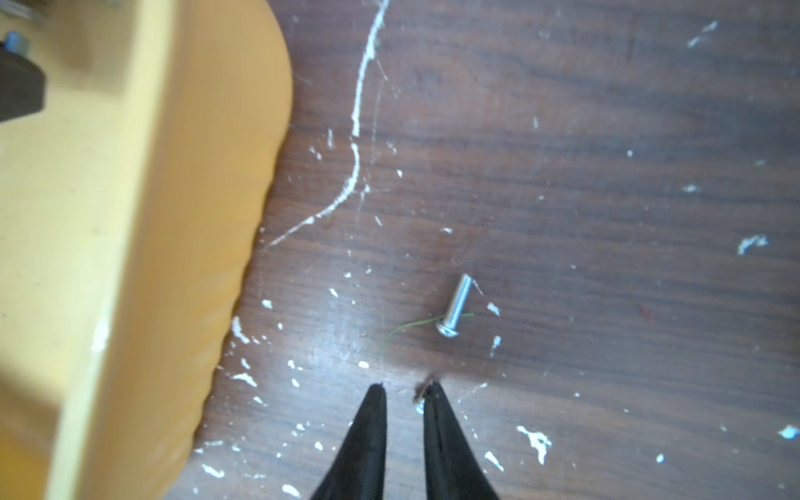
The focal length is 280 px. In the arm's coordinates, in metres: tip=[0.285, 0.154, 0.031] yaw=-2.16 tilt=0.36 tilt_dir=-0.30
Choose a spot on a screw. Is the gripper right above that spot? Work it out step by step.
Screw: pixel (446, 327)
Spot straight below the gripper: (407, 365)
Offset right in the image ~ 0.016 m
Offset up in the image ~ 0.018 m
Image right, in the arm's axes = (cos(yaw), sin(yaw)) = (cos(-2.16), sin(-2.16)) = (-0.556, -0.831)
Image up, in the arm's axes = (-sin(yaw), cos(yaw)) = (0.831, -0.556)
Move = offset right * image right + offset up * image up = 0.016 * (-0.556, -0.831) + 0.018 * (0.831, -0.556) = (0.006, -0.023) m
New position = tip + move = (0.285, 0.154) + (0.006, -0.023) = (0.291, 0.131) m
Distance to move = sqrt(0.006**2 + (-0.023)**2) = 0.024 m
Lined up (within 0.02 m)? 0.024 >= 0.02, so no
